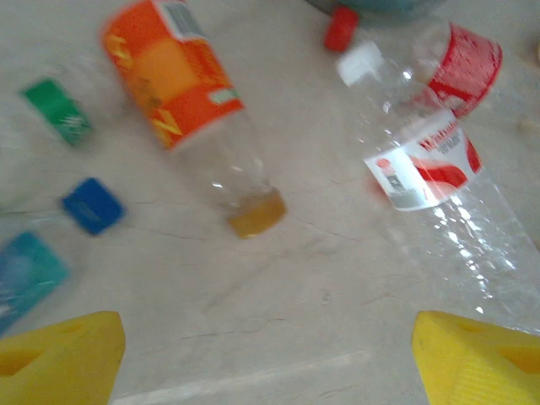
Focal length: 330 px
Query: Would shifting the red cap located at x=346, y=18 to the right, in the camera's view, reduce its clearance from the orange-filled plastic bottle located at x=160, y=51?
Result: No.
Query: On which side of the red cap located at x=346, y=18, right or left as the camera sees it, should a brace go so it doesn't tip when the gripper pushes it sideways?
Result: Right.
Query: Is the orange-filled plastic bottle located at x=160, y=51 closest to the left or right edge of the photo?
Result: Left.
